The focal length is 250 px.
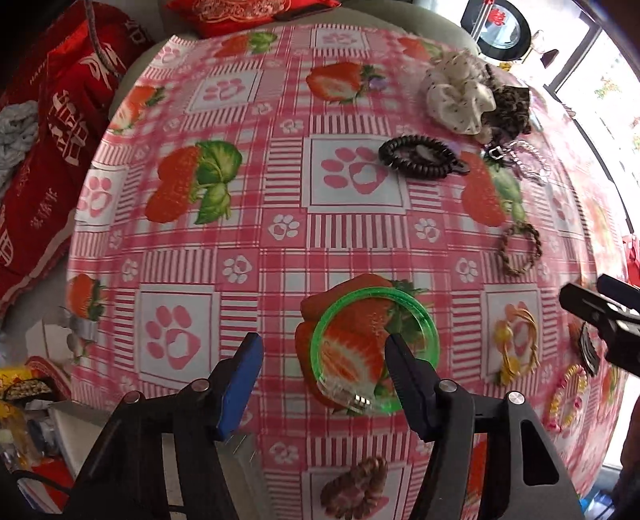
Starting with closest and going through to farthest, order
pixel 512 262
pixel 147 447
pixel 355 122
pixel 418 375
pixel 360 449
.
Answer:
pixel 147 447 → pixel 418 375 → pixel 360 449 → pixel 512 262 → pixel 355 122

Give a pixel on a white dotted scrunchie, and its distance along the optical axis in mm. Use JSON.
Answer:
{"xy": [457, 93], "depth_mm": 159}

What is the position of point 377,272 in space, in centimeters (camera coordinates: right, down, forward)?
(3.4, -0.1, 15.3)

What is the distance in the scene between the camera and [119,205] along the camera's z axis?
0.537 ft

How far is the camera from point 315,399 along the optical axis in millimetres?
137

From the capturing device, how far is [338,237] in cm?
15.8

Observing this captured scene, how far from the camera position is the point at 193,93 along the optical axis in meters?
0.193

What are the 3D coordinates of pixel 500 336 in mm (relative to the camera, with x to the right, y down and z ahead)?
(129, 46, 142)

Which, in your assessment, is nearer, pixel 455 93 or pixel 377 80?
pixel 455 93

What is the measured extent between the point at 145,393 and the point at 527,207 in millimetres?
362

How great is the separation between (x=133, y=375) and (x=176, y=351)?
0.052 m

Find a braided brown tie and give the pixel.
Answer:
(520, 248)

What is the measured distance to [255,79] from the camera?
7.69 inches

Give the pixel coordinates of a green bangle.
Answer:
(374, 344)

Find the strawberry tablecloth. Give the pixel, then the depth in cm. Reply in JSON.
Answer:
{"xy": [280, 191], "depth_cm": 16.4}

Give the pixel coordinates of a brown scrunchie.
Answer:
(356,488)

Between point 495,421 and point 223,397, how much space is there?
3.44 inches

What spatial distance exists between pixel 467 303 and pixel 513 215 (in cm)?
10.0

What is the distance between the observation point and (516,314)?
0.148m

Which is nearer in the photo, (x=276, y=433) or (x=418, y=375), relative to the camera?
(x=418, y=375)

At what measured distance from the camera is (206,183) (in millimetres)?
166

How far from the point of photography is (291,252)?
0.507 feet
